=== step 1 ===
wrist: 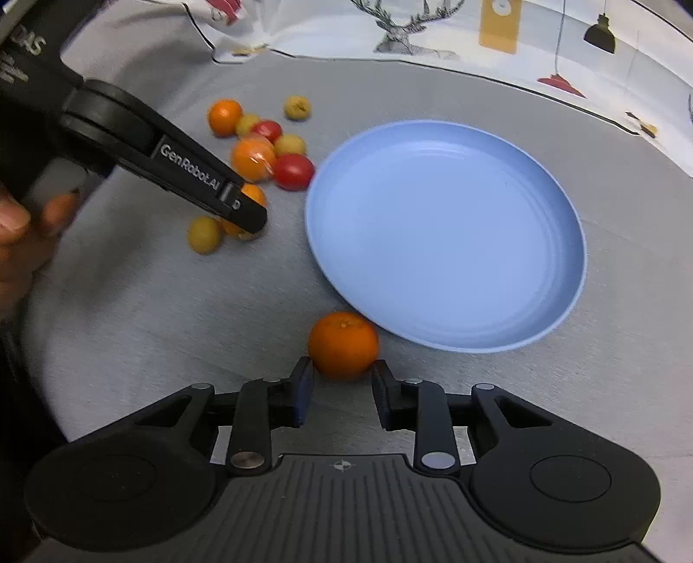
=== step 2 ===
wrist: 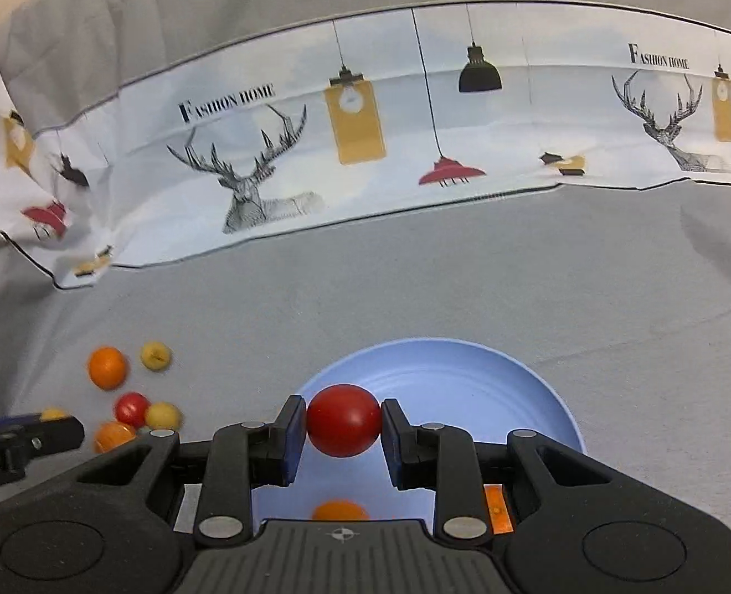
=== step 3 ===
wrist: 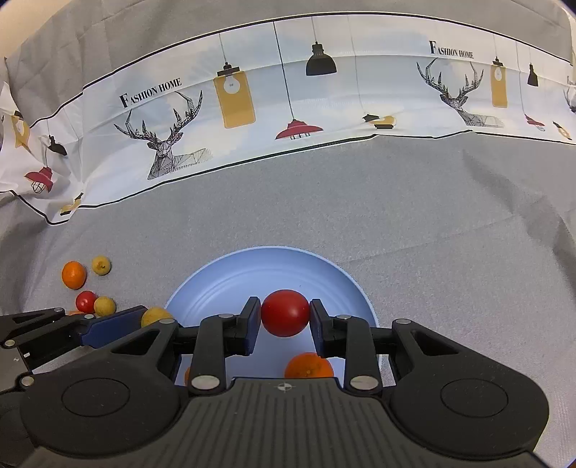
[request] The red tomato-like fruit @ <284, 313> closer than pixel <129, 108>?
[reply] yes
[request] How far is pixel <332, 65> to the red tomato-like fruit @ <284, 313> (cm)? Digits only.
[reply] 47.1
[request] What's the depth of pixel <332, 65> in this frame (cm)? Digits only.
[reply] 41.9
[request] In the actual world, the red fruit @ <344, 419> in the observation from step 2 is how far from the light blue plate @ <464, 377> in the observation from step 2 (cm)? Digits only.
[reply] 16.6
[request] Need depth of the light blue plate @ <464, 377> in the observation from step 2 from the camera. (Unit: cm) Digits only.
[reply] 27.7
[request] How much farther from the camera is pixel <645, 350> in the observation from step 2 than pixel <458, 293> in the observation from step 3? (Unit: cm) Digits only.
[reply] 4.3
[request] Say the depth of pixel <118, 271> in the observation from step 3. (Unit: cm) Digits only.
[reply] 30.8
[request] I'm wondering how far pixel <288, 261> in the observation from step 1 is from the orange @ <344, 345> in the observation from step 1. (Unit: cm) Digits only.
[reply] 10.2
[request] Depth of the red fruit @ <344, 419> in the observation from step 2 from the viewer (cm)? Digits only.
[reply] 13.1
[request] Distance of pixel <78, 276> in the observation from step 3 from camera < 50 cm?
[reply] yes
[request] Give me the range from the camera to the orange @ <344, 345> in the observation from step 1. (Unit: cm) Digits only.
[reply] 13.5
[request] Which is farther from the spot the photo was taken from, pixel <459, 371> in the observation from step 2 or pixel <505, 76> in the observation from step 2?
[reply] pixel <505, 76> in the observation from step 2
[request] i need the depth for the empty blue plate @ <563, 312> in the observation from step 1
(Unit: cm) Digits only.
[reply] 16.0
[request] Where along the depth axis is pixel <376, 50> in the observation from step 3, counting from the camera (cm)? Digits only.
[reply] 39.8
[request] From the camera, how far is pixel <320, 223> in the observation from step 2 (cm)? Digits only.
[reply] 44.3
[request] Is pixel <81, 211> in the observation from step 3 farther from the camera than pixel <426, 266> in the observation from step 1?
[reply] yes
